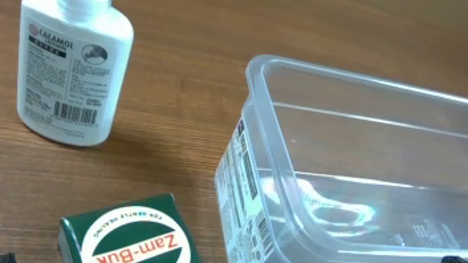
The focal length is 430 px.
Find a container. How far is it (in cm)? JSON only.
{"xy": [385, 175], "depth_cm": 36.3}
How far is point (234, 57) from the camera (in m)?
0.43
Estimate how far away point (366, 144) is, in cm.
32.4
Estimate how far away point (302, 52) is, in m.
0.49
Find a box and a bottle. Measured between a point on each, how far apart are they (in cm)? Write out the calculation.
Box: pixel (131, 262), depth ≈ 21.5 cm
Bottle: pixel (76, 32), depth ≈ 22.5 cm
Gap in the image plane ≈ 12.1 cm
Depth gap = 22.5 − 21.5 = 1.0 cm
Distance = √(gap in the image plane² + depth gap²) = √(12.1² + 1.0²) = 12.1 cm
